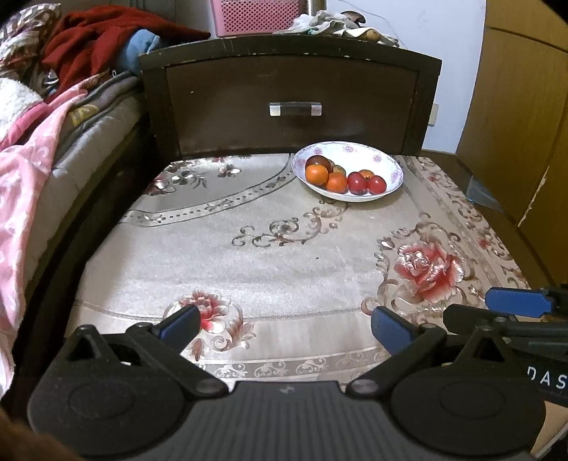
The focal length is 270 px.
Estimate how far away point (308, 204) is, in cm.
38.3
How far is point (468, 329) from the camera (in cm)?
12.8
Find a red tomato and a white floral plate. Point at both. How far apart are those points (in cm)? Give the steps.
Red tomato: pixel (355, 181), depth: about 37.4 cm
White floral plate: pixel (351, 156), depth: about 46.0 cm
Difference in the image plane: about 7.2 cm
Depth difference = 46.0 - 37.4 = 8.6 cm
Straight-line distance = sqrt(difference in the image plane^2 + depth difference^2) = sqrt(7.2^2 + 8.6^2) = 11.2 cm
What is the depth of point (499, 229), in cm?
69.2
